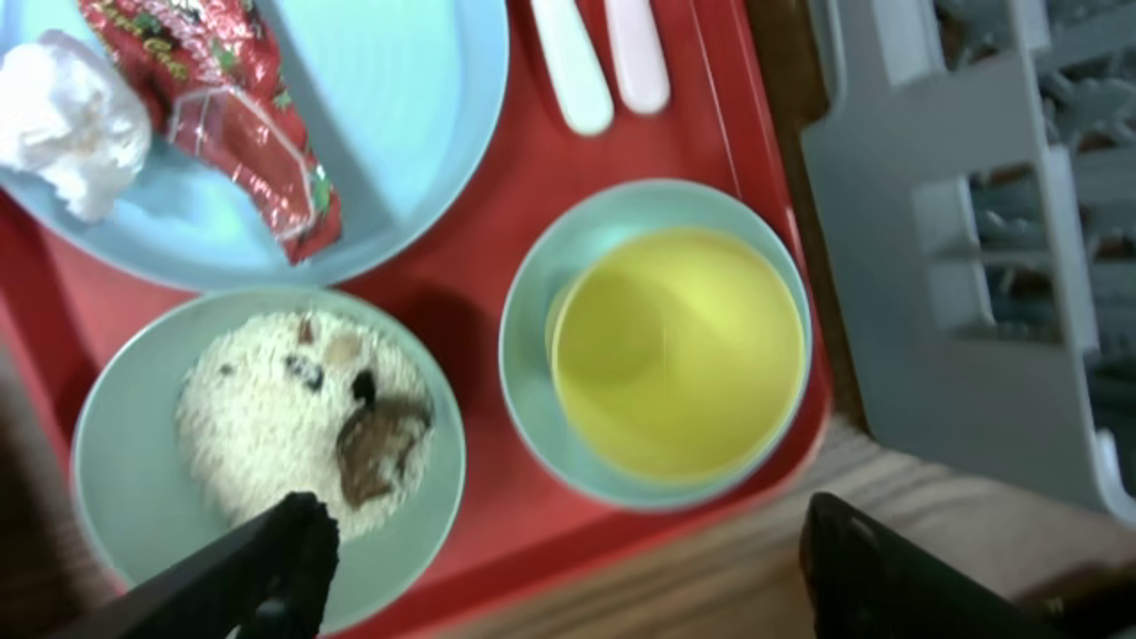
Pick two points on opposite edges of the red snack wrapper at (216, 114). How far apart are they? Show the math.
Physical span ≈ 4.4 cm
Edges: (171, 143), (279, 75)
Span in pixels = √((279 − 171)² + (143 − 75)²) = 128 px
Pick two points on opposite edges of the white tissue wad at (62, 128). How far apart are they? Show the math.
Physical span ≈ 4.1 cm
Edges: (34, 171), (107, 61)
Span in pixels = √((107 − 34)² + (171 − 61)²) = 132 px
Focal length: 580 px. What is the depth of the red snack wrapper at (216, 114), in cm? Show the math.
Distance from the camera = focal length × physical span / span in pixels = 580 × 4.4 / 128 = 19.9 cm
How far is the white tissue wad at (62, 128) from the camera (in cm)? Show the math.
Distance from the camera = focal length × physical span / span in pixels = 580 × 4.1 / 132 = 18.0 cm
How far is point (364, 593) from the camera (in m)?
0.208
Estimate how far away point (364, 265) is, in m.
0.211
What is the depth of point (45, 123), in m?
0.173
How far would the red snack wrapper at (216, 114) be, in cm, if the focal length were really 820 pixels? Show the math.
Distance from the camera = focal length × physical span / span in pixels = 820 × 4.4 / 128 = 28.2 cm
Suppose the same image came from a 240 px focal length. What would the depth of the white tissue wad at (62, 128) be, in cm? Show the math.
Distance from the camera = focal length × physical span / span in pixels = 240 × 4.1 / 132 = 7.5 cm
